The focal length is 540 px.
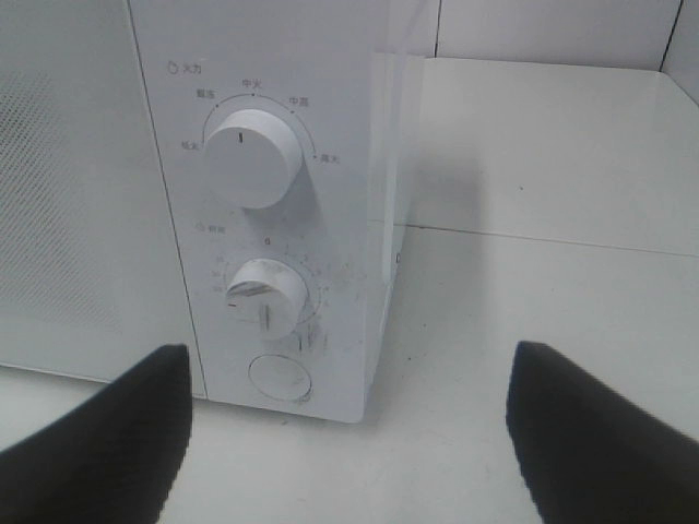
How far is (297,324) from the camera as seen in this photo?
279mm

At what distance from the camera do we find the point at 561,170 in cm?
63.9

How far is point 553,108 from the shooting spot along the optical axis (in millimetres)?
815

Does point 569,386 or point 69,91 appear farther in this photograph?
point 69,91

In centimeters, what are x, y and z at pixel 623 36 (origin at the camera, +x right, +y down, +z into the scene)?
(45.7, -34.2, 92.3)

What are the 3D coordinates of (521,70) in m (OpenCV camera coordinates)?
(0.306, -0.304, 0.980)

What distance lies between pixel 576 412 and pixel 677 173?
65.5 centimetres

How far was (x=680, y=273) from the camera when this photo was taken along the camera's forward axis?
1.561 feet

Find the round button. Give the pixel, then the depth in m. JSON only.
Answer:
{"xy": [279, 377], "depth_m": 0.303}

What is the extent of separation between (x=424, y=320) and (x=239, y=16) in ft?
0.907

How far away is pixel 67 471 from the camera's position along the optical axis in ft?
0.232

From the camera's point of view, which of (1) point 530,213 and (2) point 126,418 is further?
(1) point 530,213

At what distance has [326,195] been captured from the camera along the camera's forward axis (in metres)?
0.234

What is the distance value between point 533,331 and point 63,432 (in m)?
0.377

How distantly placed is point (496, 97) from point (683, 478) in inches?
33.18

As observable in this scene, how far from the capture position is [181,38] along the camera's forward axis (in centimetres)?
21.0

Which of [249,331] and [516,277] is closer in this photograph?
[249,331]

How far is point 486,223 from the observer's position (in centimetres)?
53.9
